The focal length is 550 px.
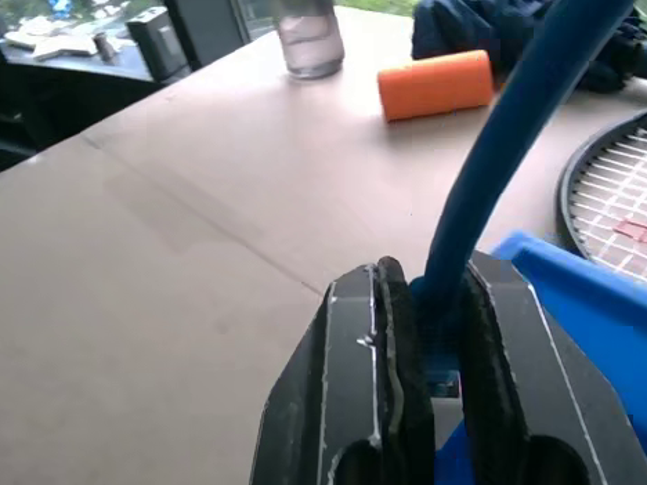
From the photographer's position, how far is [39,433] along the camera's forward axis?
1.122 feet

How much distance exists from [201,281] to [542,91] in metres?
0.365

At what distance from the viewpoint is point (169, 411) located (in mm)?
329

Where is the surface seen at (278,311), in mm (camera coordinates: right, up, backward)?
(-29, -45, -366)

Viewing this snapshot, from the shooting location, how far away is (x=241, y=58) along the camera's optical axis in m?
0.692

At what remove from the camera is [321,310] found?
0.078 m

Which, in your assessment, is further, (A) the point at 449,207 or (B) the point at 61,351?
(B) the point at 61,351

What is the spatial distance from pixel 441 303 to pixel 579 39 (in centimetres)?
4.2

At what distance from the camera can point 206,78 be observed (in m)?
0.675

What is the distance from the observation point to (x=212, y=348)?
0.356 meters

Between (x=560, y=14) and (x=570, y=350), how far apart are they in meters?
0.041

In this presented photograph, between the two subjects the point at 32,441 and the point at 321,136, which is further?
the point at 321,136

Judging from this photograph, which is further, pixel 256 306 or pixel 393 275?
pixel 256 306

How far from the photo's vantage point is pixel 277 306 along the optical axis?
0.370m

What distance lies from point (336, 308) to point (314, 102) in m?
0.511

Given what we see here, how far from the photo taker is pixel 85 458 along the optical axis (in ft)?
1.053

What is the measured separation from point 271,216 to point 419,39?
0.256m

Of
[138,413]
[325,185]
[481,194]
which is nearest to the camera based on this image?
[481,194]

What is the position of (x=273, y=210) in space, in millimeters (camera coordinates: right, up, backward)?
(-41, 26, -451)

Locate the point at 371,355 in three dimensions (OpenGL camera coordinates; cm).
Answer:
(0.6, -1.4, -6.8)

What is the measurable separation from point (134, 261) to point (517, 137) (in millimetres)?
417

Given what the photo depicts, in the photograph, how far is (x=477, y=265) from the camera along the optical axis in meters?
0.085

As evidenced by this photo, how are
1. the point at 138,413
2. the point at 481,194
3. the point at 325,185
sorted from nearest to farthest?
the point at 481,194 → the point at 138,413 → the point at 325,185
